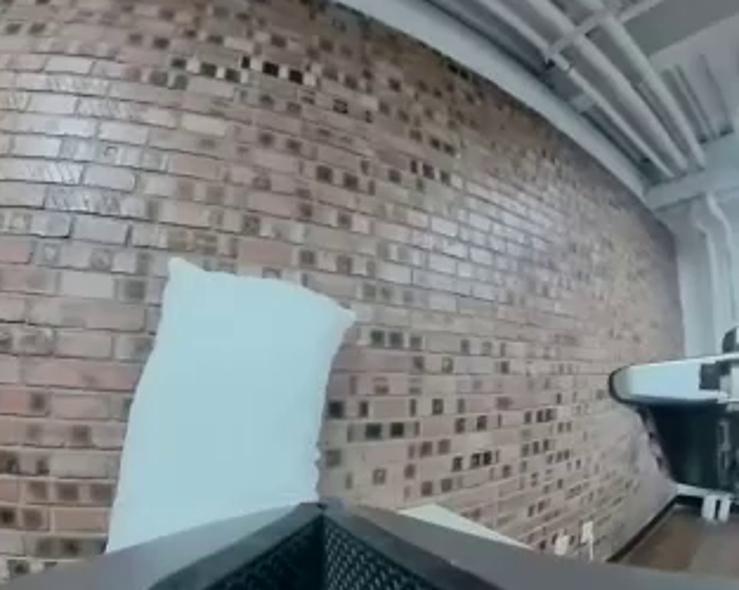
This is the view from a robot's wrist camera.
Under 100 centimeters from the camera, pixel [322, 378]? Yes.
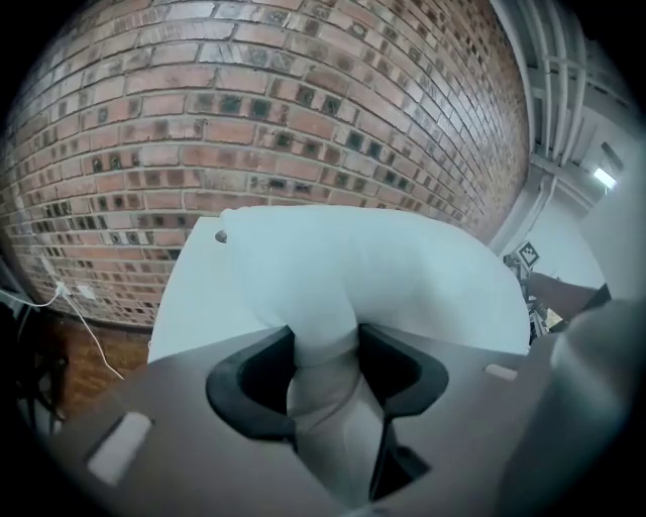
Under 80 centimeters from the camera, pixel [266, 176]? Yes.
